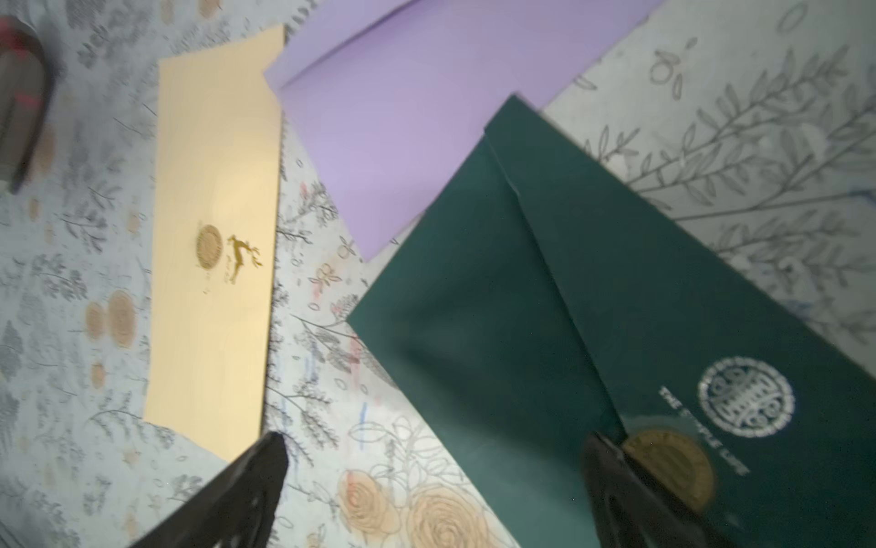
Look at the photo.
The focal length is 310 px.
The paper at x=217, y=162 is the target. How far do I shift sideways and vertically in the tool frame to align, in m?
Left 0.127 m, up 0.062 m.
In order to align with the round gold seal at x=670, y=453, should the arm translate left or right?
Right.
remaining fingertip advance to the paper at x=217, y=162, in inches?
4.8 in.
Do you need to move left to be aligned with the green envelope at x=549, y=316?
No.
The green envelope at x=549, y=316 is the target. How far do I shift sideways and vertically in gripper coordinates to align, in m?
Right 0.039 m, up 0.028 m.
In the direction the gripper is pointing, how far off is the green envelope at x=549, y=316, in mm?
27 mm.
